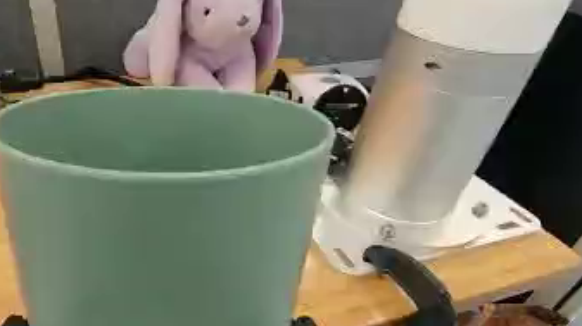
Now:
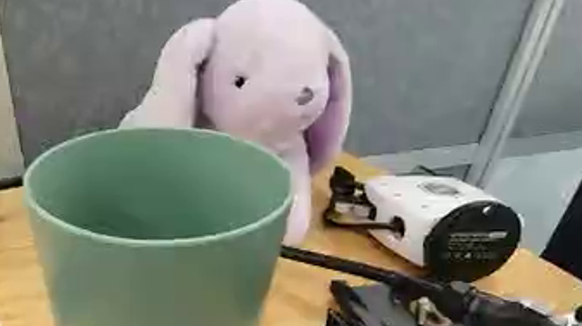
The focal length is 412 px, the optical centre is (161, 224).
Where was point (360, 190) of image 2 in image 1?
[287, 82]
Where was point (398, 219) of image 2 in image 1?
[300, 98]
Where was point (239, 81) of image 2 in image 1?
[206, 12]
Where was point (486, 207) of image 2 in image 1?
[345, 89]
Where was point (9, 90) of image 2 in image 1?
[55, 14]
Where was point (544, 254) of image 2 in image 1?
hidden
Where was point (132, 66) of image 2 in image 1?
out of view
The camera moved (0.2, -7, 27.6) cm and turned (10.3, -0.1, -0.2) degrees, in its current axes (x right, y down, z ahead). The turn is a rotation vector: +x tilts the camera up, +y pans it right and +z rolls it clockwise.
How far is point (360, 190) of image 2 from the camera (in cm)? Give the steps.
Same point in image 1: (287, 82)
Lens distortion: small
Corrected for the turn = (287, 82) rotated by (-10.3, 0.1, 0.2) degrees = (283, 161)
Disparity in x = 283 - 360 = -77 px
Pixels from centre = 283 - 161 = 122 px
Depth = (focal length × move right - pixels from centre × move ahead) / disparity = (412 × 0.2 - 122 × 27.6) / (-77) = (82.4 - 3367.2) / (-77) = -3284.8 / (-77) = 42.7 cm
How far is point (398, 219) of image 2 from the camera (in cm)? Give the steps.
Same point in image 1: (300, 98)
Lens distortion: small
Corrected for the turn = (300, 98) rotated by (-10.3, 0.1, 0.2) degrees = (296, 176)
Disparity in x = 296 - 398 = -102 px
Pixels from centre = 296 - 161 = 135 px
Depth = (focal length × move right - pixels from centre × move ahead) / disparity = (412 × 0.2 - 135 × 27.6) / (-102) = (82.4 - 3726) / (-102) = -3643.6 / (-102) = 35.7 cm
